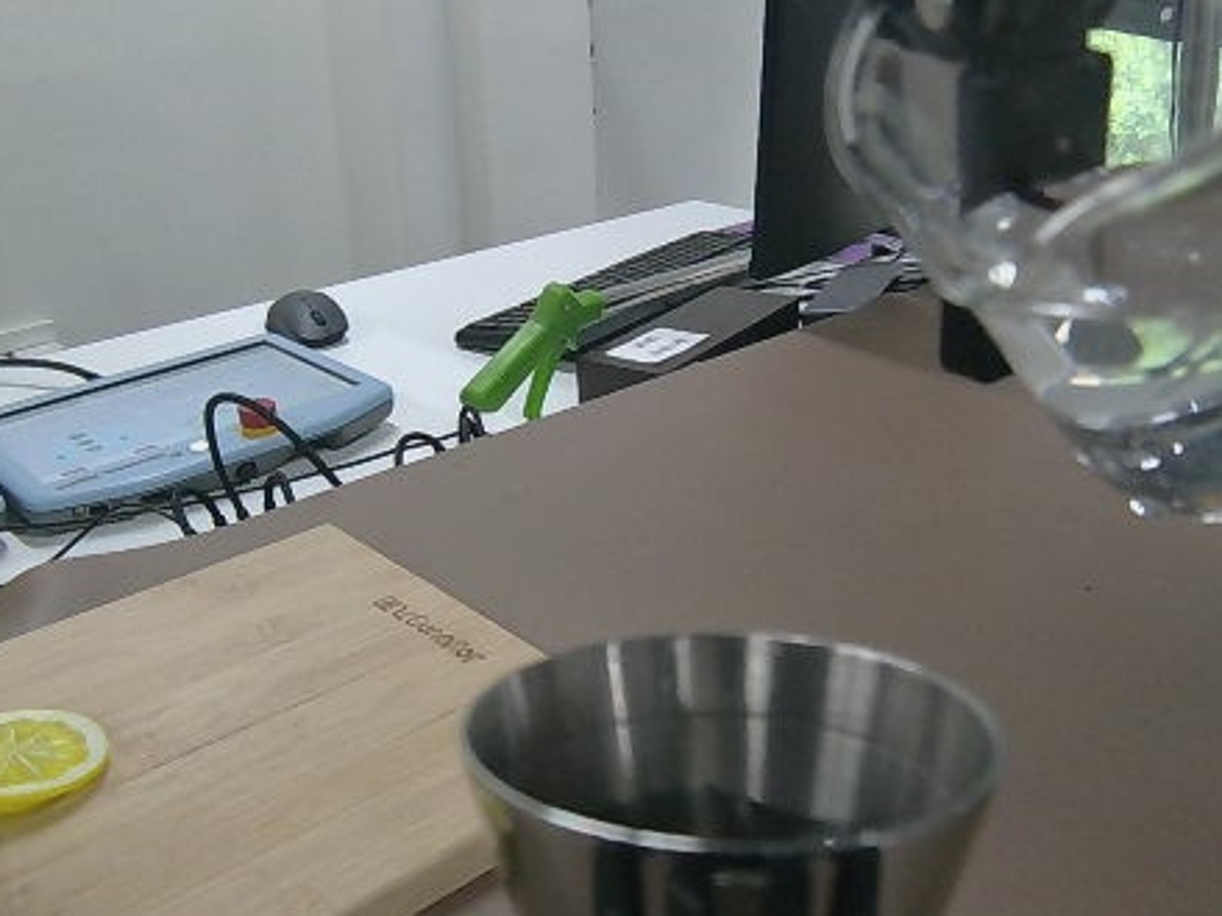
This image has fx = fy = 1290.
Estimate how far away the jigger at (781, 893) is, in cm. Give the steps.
Physical size ≈ 4.2 cm
Endpoints: (510, 893), (947, 893)
Apparent size = 947 - 510 = 437 px
Distance = focal length × physical size / apparent size = 1290 × 4.2 / 437 = 12.4 cm
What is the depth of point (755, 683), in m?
0.15
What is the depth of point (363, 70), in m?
2.69
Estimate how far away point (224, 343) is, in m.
1.27
